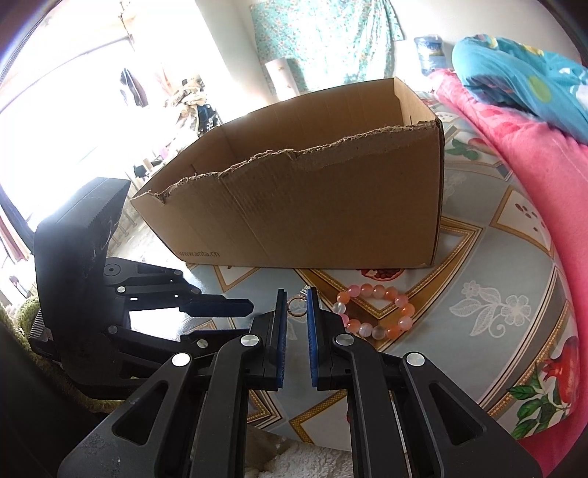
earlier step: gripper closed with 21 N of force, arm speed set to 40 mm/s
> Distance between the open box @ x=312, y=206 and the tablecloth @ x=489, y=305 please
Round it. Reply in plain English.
The distance from the open box @ x=312, y=206 to the tablecloth @ x=489, y=305 is 5 inches.
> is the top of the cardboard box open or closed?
open
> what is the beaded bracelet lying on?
the patterned table covering
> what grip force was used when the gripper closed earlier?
The gripper closed with 21 N of force.
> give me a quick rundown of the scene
A black gripper reaches over a surface with a grey, floral and diamond patterned covering, with a ring between its fingertips. A pink beaded bracelet lies just beyond the tips, in front of a brown cardboard box. Pink and blue fabrics are on the right, and a patterned teal cloth hangs at the back.
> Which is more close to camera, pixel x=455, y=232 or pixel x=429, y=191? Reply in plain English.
Of pixel x=455, y=232 and pixel x=429, y=191, the lower depth value goes to pixel x=429, y=191.
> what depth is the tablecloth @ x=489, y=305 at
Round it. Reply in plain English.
From where the picture was taken, the tablecloth @ x=489, y=305 is about 4 inches away.
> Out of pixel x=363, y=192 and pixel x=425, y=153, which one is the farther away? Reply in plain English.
Of pixel x=363, y=192 and pixel x=425, y=153, the one farther from the camera is pixel x=363, y=192.
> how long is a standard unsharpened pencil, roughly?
about 19 cm
